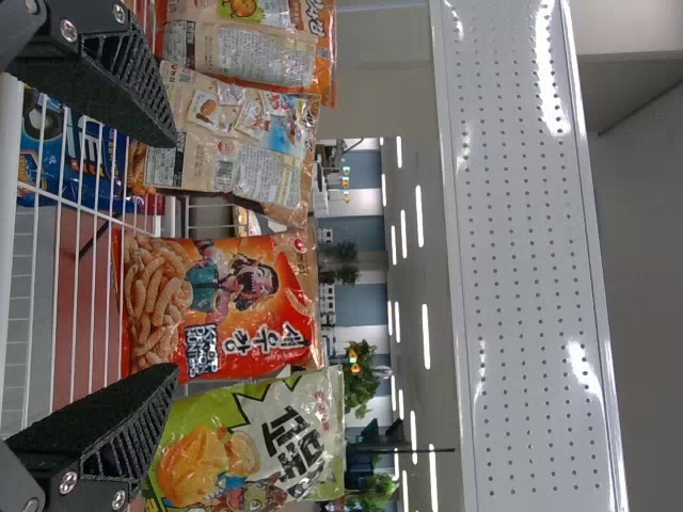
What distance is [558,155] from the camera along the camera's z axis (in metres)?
0.53

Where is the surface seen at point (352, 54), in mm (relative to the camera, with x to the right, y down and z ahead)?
(26, -799, 1678)

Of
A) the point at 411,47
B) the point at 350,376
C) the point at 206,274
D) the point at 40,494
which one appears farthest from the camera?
the point at 350,376

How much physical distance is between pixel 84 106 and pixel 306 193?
0.38 meters

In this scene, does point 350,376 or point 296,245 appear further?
point 350,376

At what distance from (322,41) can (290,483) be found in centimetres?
51.4

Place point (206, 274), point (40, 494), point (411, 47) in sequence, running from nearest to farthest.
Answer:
point (40, 494), point (206, 274), point (411, 47)

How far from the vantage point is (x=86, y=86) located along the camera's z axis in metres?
0.12

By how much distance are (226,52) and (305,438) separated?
44.1cm

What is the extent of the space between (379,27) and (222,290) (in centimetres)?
158.8

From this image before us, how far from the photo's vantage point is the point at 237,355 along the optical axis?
44.0 cm

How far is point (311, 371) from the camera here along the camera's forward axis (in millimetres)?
459

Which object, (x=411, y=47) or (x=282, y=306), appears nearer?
(x=282, y=306)

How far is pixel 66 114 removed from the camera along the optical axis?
0.43 m

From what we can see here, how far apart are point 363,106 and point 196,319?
178.0 cm

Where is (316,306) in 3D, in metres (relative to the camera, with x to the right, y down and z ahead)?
(-0.035, 0.063, 0.499)

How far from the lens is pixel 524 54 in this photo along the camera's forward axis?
55.0 centimetres

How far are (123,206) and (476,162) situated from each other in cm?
41.5

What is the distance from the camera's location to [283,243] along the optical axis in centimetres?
48.8

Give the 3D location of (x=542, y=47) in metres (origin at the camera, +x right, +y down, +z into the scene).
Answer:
(0.260, -0.274, 0.553)

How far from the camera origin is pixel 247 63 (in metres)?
0.49

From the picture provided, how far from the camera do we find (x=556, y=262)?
1.645 ft
